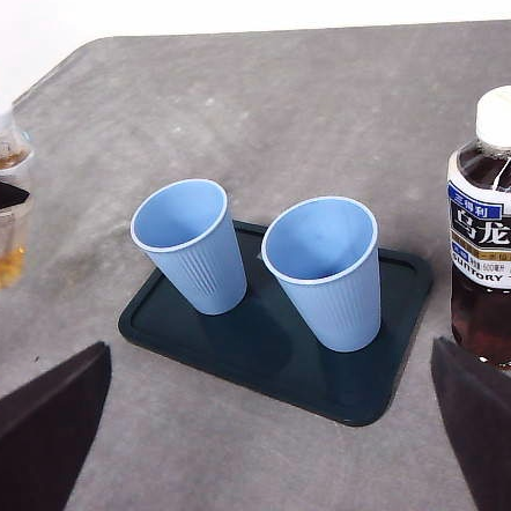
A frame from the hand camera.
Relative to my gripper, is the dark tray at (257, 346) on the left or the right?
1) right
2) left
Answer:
2
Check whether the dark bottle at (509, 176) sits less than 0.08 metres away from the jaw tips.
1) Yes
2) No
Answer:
2
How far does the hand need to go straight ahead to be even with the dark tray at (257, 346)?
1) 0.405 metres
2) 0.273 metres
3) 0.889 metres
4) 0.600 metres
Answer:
2
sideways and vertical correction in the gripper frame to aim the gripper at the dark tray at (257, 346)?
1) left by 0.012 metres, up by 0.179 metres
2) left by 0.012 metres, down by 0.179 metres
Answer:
2
